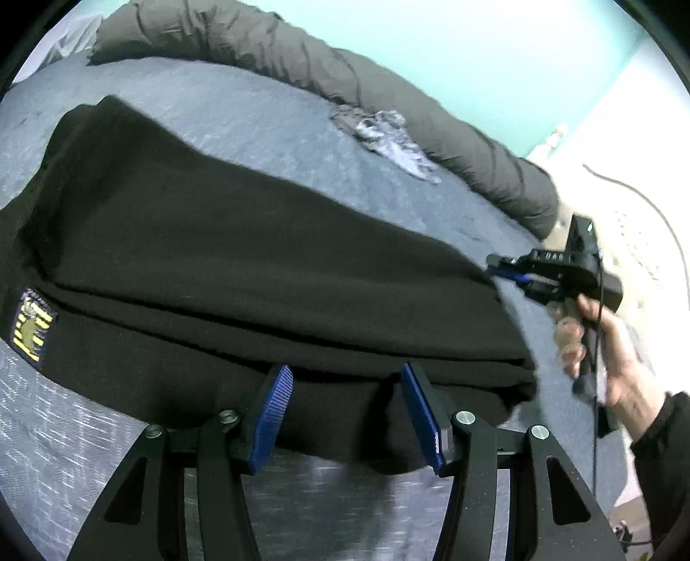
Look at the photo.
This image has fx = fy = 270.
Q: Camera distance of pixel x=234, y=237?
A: 15.0 cm
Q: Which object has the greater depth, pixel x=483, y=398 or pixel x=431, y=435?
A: Pixel x=483, y=398
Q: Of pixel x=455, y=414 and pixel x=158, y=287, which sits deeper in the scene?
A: Pixel x=158, y=287
